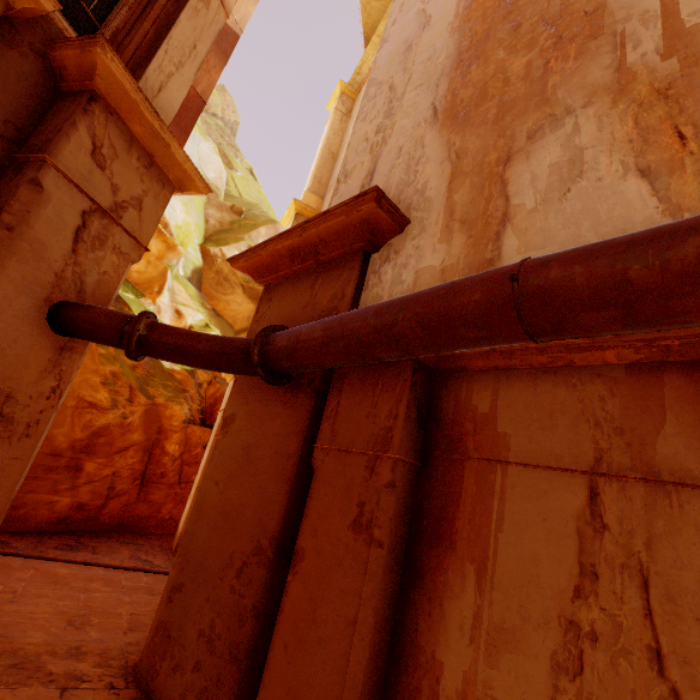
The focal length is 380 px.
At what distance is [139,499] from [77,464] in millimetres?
2722

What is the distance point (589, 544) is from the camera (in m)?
2.31

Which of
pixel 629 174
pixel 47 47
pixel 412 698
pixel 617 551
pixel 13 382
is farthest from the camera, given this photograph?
pixel 47 47

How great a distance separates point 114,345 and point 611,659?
5910mm

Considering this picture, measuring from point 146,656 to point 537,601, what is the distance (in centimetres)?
482

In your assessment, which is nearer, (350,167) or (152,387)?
(350,167)

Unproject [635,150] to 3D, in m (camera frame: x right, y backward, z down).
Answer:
(2.36, -3.19, -1.65)

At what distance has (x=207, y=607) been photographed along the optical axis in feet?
14.1

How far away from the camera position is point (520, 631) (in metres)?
2.36

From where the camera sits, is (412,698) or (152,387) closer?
(412,698)

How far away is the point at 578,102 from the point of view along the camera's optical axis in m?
3.80

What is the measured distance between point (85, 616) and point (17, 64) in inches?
315

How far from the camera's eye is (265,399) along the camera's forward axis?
5206mm

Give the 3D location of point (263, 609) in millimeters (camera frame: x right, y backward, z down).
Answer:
(-859, -3782, 2547)

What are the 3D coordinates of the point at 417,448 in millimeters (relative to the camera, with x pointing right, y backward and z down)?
(575, -3304, 845)

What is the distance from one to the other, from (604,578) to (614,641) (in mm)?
292

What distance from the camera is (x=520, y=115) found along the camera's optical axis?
4.28 meters

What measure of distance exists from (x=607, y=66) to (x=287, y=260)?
4.37 metres

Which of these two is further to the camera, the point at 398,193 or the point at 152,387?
the point at 152,387

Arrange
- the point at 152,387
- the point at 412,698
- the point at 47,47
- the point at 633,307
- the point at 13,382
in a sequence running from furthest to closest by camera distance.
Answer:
the point at 152,387
the point at 47,47
the point at 13,382
the point at 412,698
the point at 633,307

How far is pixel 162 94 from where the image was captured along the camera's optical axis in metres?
6.85

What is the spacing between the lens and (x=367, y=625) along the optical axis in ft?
9.07

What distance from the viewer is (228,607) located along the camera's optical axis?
13.3ft
